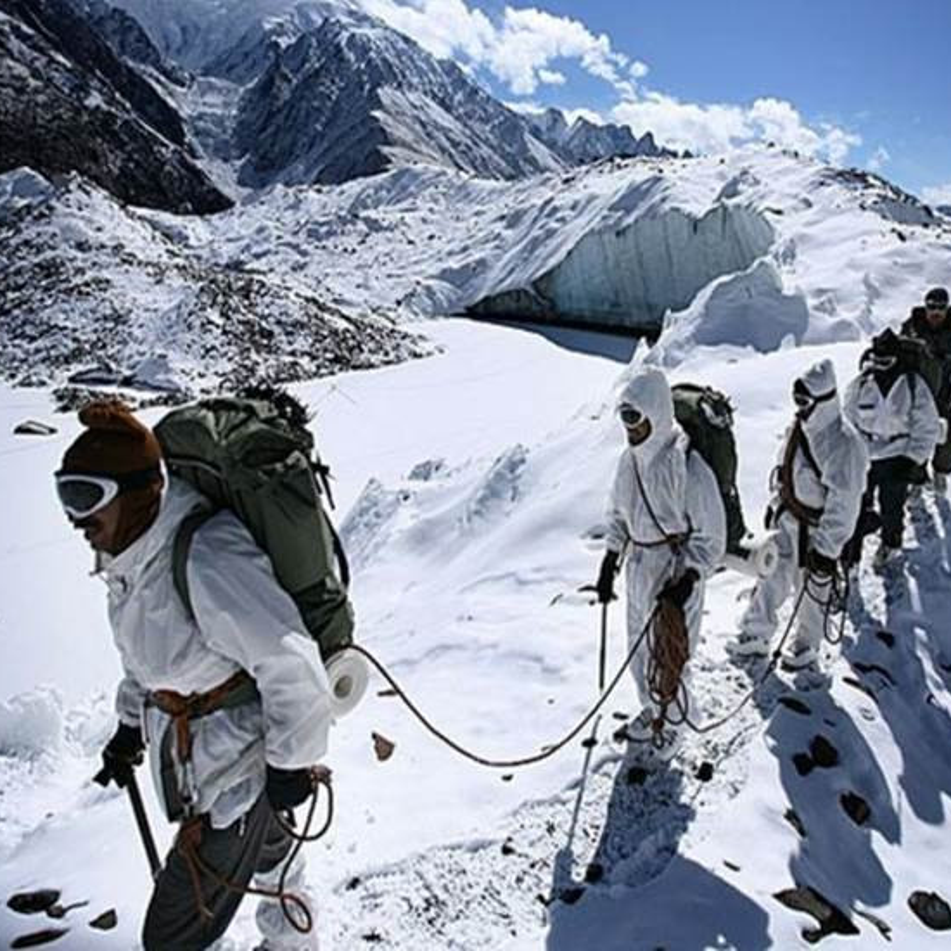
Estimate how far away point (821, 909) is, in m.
3.148
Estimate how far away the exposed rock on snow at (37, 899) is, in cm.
324.4
